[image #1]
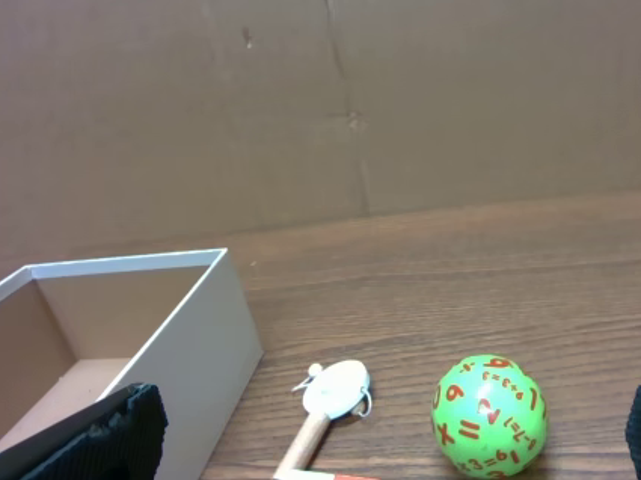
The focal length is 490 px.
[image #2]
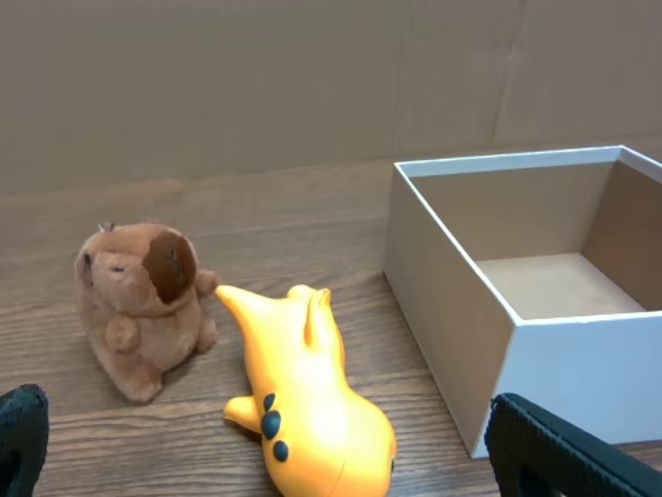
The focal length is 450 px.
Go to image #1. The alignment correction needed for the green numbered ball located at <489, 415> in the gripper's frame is 5cm to the right and 12cm down.
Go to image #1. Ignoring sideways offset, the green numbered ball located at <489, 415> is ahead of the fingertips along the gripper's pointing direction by 12cm.
